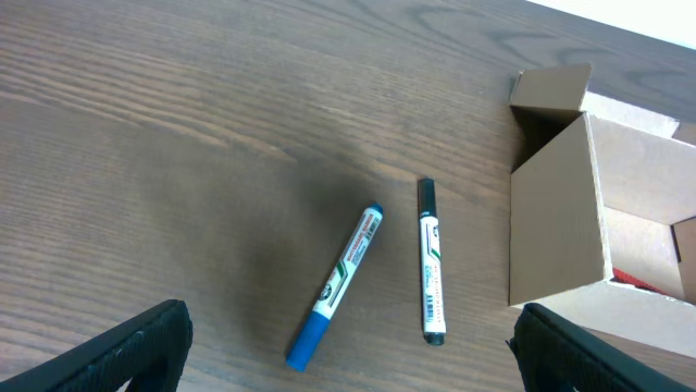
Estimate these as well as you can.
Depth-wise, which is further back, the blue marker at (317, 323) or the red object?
The red object, I'd say.
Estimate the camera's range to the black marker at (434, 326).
Looks like 0.26 metres.
